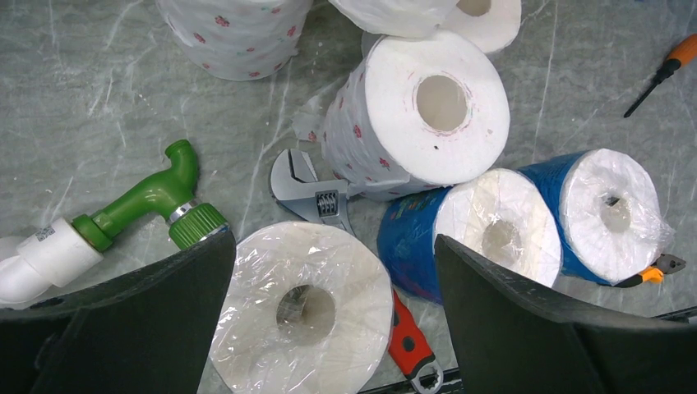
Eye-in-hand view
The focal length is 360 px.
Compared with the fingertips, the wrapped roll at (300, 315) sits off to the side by 2.1 cm left.
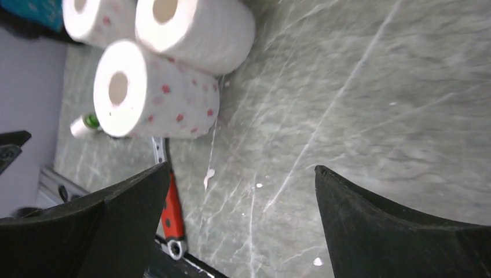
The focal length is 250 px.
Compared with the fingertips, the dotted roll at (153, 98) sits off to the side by 9.6 cm left.
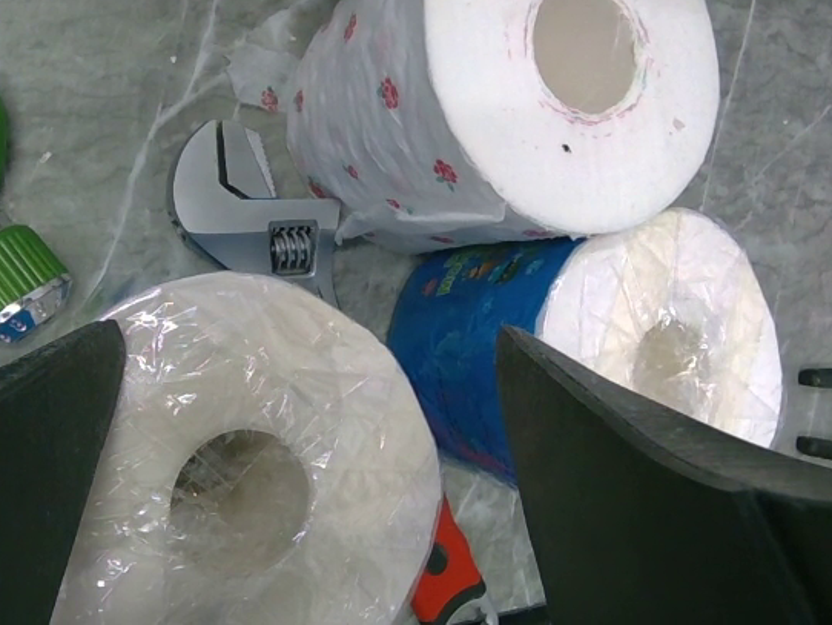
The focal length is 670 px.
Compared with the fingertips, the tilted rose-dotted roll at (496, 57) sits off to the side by 5.1 cm right.
